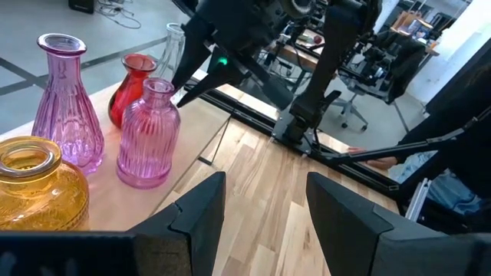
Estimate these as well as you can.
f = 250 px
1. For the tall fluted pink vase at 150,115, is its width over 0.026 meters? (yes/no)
yes
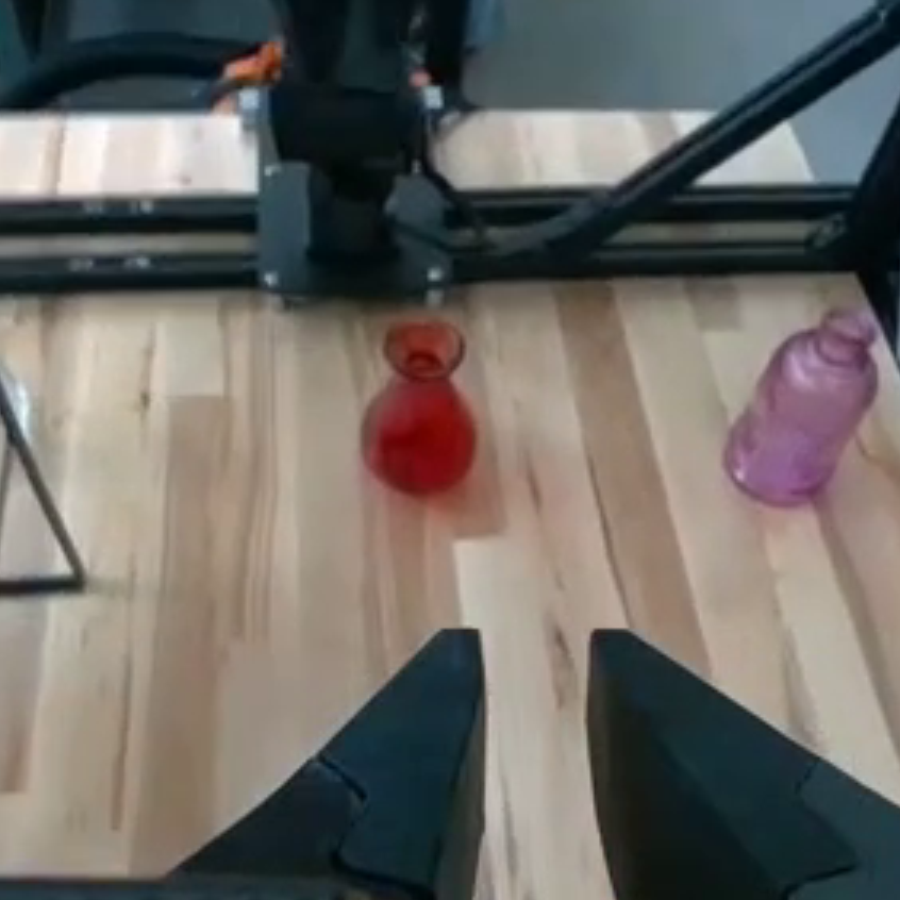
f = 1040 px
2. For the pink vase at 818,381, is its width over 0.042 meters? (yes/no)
yes
